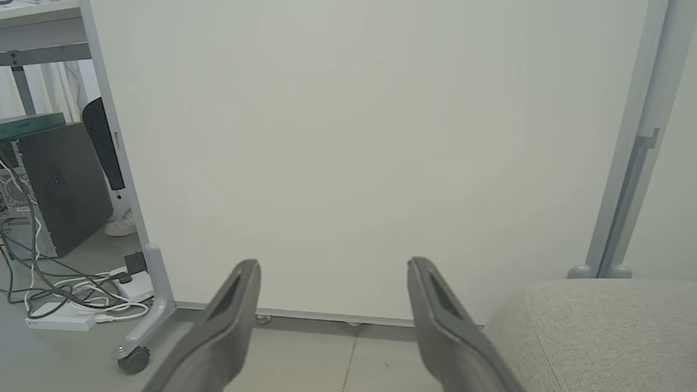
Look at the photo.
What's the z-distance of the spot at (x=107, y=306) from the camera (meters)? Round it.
Close to 0.96 metres.
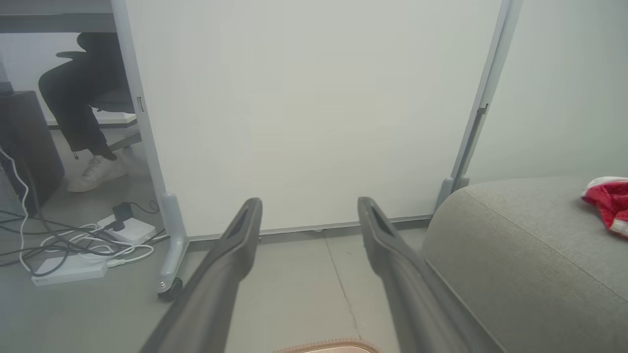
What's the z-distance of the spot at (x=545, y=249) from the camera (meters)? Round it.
Close to 0.38 metres.
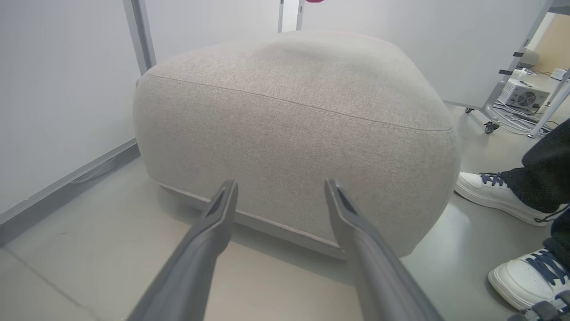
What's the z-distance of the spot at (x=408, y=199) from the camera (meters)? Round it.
Close to 0.27 metres.
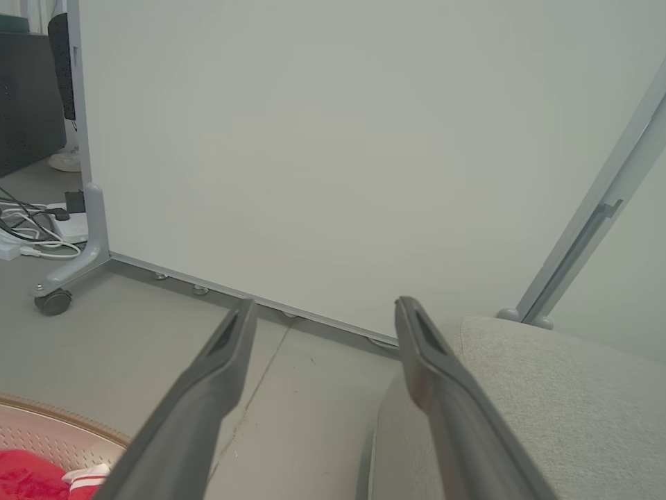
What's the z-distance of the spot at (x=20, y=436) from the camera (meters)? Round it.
Close to 0.38 metres.
